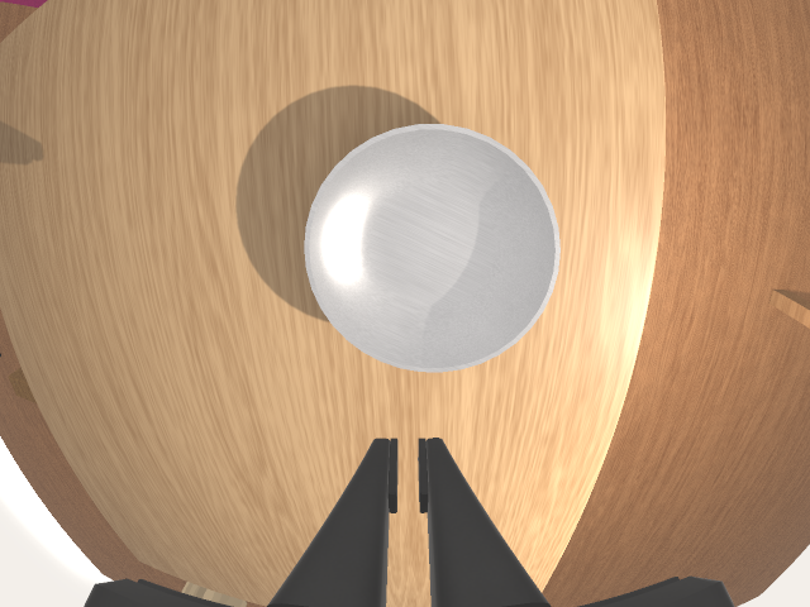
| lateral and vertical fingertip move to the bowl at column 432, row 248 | right 1.5 cm and up 2.3 cm |
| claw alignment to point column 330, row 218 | left 4.4 cm and up 4.4 cm |
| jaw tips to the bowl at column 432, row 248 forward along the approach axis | 14.0 cm |
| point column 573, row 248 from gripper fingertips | 17.5 cm |
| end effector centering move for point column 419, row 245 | right 0.7 cm and up 2.4 cm |
